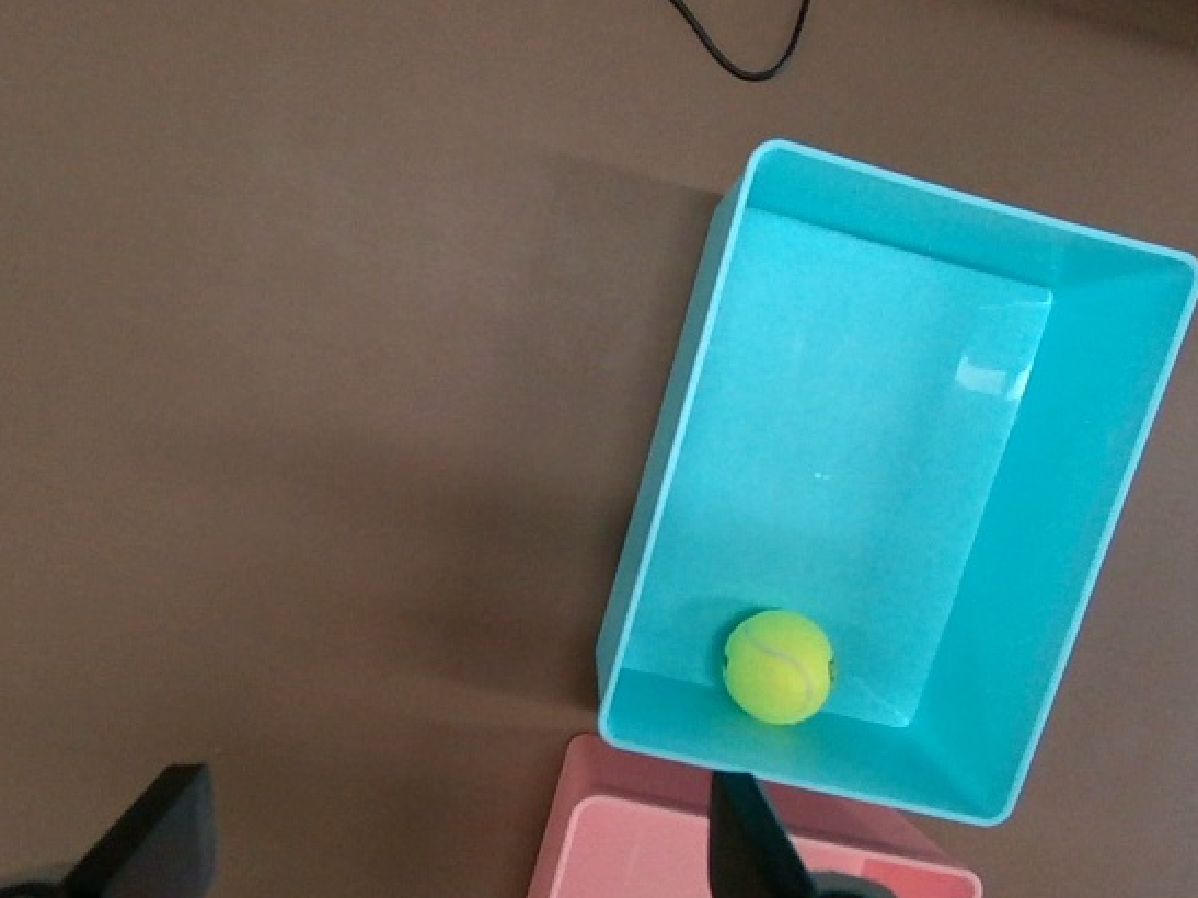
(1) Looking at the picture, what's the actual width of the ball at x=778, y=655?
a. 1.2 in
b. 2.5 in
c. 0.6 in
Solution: b. 2.5 in
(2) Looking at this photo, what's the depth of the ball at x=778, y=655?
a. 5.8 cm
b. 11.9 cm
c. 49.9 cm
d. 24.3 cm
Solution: c. 49.9 cm
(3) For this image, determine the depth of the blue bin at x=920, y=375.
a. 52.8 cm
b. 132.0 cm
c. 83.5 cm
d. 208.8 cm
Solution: a. 52.8 cm
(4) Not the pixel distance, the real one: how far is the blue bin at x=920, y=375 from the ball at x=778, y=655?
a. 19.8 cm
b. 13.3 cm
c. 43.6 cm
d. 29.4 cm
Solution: a. 19.8 cm
